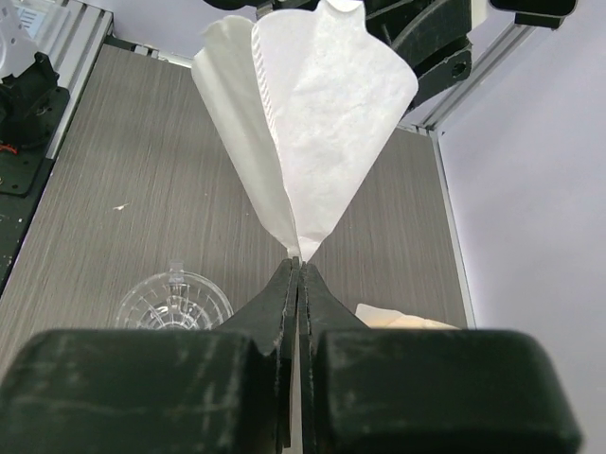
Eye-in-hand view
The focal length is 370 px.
In this picture, how far from the camera is the spot at pixel x=528, y=431?
Answer:
2.9 cm.
Range to the spot at pixel x=463, y=204?
Answer:
76.9 cm.
Is distance camera to the spot at pixel x=8, y=230 smaller than 95 cm? Reply YES or NO.
Answer:
YES.
At what distance from the camera does the spot at pixel x=509, y=184 appear?
Answer:
66.7 cm.
Where along the depth axis is the spot at pixel x=135, y=203, counting from the camera?
Answer:
54.8 cm.
Which one's nearer, the spot at pixel x=67, y=49 or the spot at pixel x=9, y=304?
Answer:
The spot at pixel x=9, y=304.
